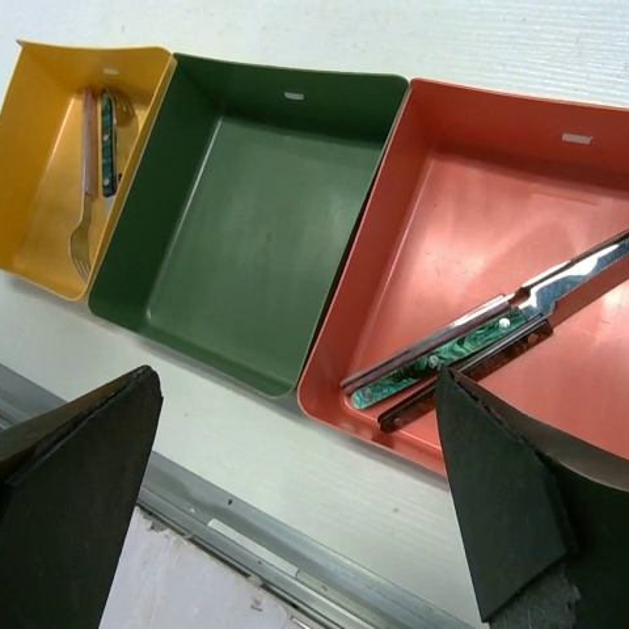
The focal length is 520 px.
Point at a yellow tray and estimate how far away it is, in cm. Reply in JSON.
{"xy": [22, 212], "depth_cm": 49.1}
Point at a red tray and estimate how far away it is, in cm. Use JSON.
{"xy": [497, 186], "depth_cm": 32.0}
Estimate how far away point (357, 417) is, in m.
0.326
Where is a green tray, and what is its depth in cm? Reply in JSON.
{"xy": [227, 249], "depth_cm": 39.8}
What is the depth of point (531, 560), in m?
0.084
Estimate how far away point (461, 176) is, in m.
0.331
